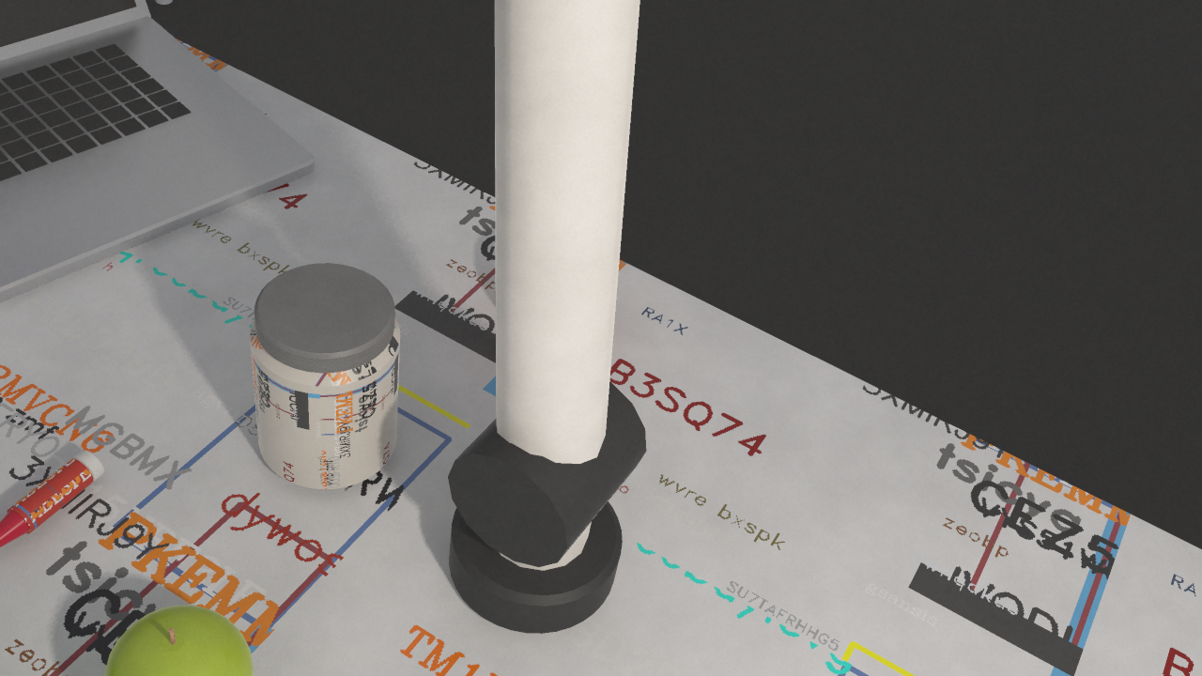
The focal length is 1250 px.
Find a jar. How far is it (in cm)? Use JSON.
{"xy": [326, 375], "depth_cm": 66.5}
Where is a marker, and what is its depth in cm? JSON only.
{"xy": [50, 496], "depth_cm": 68.5}
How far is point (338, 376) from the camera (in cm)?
66.7
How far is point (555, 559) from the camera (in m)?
0.63
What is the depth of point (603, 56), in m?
0.47
